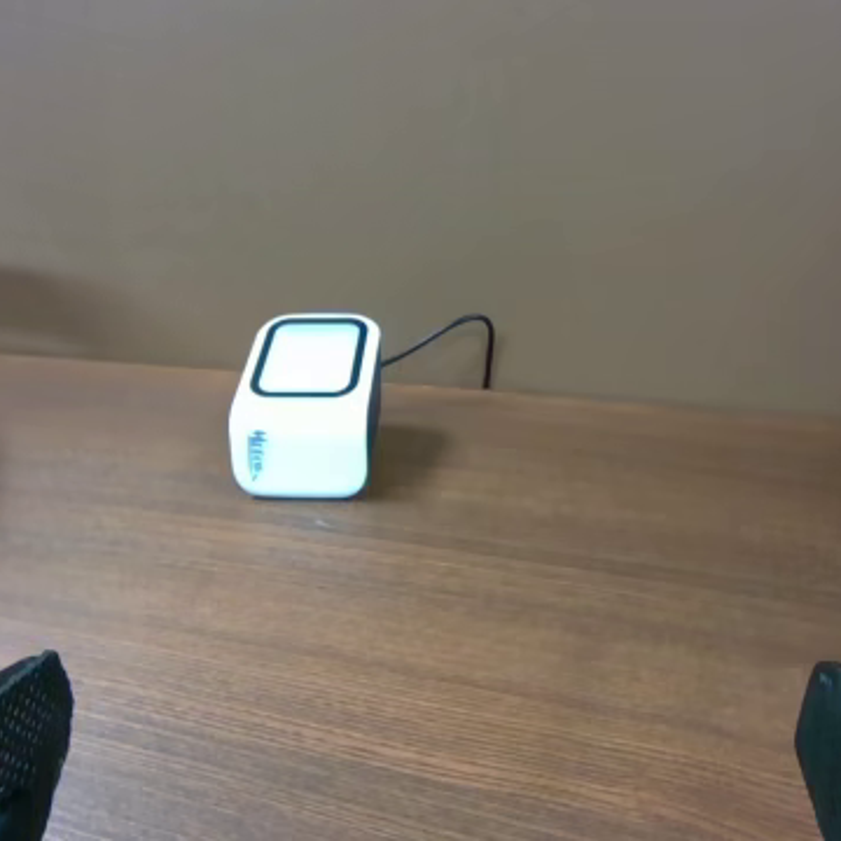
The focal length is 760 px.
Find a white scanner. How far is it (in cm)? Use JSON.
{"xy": [304, 416], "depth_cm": 47.6}
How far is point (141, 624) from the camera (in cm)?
38.8
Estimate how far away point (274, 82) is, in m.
0.59
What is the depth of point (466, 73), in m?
0.55
